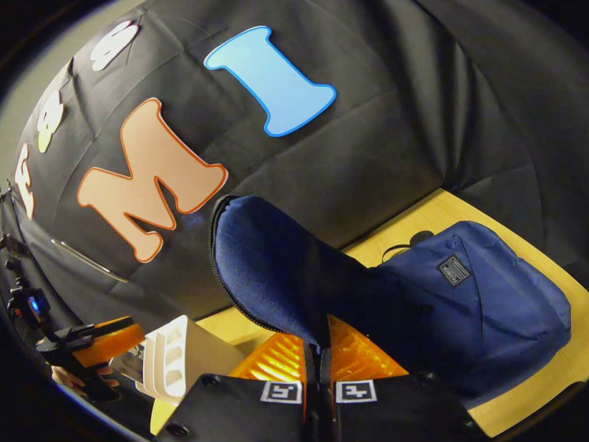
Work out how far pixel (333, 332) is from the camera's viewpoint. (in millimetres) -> roughly 111 mm
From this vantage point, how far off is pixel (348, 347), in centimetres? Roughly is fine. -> roughly 9 cm
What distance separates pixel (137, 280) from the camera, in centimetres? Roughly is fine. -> roughly 62 cm
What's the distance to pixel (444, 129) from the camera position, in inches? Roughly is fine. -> roughly 18 in
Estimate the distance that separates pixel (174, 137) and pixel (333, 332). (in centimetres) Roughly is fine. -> roughly 52 cm
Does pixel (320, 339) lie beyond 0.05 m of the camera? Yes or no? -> yes
